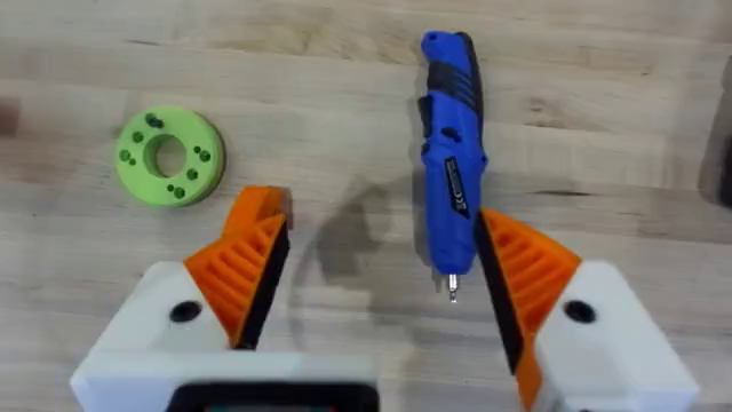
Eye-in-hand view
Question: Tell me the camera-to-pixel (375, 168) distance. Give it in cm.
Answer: 38.0 cm

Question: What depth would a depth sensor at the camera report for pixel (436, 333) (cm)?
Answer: 37.6 cm

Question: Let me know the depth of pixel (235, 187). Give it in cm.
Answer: 38.0 cm

